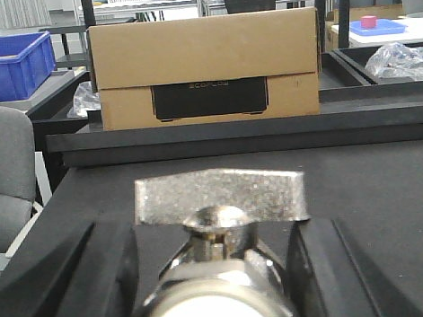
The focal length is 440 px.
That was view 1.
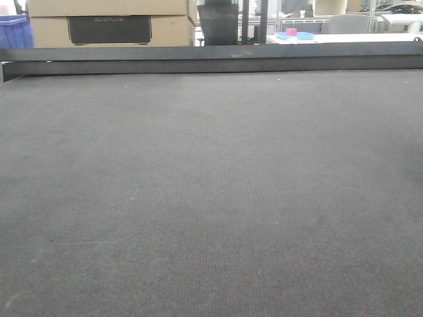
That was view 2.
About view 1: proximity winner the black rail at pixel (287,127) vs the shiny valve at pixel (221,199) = shiny valve
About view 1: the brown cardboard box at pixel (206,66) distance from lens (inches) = 34.6
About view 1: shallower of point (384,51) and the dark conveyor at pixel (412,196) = dark conveyor at pixel (412,196)
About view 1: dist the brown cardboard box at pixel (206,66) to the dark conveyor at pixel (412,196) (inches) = 17.4
